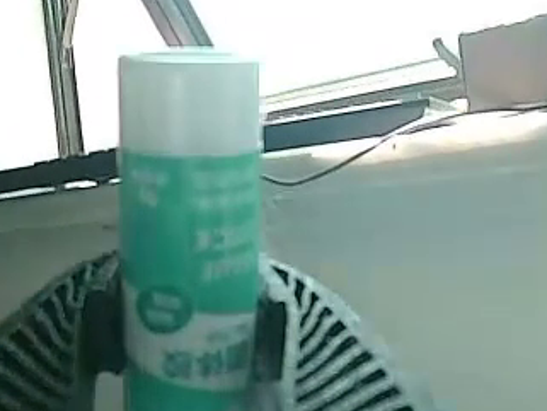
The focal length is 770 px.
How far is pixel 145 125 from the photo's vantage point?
4.24 inches

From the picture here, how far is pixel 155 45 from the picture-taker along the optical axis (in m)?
1.073

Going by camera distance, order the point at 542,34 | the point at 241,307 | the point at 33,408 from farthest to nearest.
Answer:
the point at 542,34 > the point at 241,307 > the point at 33,408

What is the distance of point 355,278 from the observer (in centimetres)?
55.3

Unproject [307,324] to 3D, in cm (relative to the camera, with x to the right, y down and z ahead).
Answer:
(0.5, 1.6, 10.9)

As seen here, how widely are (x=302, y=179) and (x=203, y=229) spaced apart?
404 mm

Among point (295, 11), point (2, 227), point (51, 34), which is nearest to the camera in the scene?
point (2, 227)

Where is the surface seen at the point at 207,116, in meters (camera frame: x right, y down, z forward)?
(-0.009, -0.012, 0.106)

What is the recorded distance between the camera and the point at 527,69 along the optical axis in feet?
1.596

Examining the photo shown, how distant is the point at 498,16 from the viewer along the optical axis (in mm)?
896

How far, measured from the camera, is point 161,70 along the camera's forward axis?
10.5cm

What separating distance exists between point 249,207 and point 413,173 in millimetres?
388

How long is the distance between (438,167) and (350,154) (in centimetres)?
5.8

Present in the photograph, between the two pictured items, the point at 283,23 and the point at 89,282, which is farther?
the point at 283,23

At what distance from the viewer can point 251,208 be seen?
0.114 meters

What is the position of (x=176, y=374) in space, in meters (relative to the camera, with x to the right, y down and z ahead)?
(-0.014, 0.025, 0.116)

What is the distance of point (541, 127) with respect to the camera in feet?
1.494

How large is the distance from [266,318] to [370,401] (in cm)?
2.7

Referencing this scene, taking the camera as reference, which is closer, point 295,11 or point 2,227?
point 2,227

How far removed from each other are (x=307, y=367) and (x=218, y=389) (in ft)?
0.069

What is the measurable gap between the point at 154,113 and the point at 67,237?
629 millimetres

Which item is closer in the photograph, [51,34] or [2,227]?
[2,227]

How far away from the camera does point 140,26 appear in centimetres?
105.2
